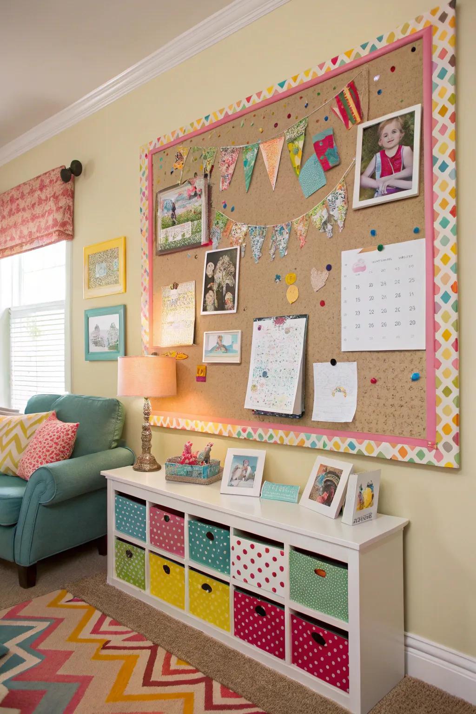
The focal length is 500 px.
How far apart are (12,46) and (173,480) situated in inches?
94.8

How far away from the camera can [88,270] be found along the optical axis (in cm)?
325

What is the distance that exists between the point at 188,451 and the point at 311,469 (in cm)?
60

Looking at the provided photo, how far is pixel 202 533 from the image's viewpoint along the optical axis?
77.5 inches

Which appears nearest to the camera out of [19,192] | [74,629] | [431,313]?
[431,313]

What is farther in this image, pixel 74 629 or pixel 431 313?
pixel 74 629

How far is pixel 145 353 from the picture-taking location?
2.77 meters

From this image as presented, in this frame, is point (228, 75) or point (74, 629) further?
point (228, 75)

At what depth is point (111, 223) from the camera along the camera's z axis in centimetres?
308

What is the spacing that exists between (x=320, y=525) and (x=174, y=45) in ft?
8.07

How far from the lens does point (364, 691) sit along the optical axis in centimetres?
152

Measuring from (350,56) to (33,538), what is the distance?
97.5 inches

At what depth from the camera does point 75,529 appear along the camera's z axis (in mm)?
2537

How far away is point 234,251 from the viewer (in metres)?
2.32

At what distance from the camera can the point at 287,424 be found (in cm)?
210

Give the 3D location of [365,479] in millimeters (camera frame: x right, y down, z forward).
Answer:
(429, 414, 1690)

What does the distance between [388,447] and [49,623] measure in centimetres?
153

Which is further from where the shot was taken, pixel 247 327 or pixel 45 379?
pixel 45 379

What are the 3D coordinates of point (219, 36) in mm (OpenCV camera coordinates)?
(-92, -1561, 2441)

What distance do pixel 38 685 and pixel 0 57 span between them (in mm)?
3001

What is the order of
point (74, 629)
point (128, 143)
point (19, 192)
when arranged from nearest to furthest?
1. point (74, 629)
2. point (128, 143)
3. point (19, 192)

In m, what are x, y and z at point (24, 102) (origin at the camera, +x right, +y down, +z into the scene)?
(-1.37, -1.64, 3.21)

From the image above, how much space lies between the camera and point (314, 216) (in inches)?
80.1
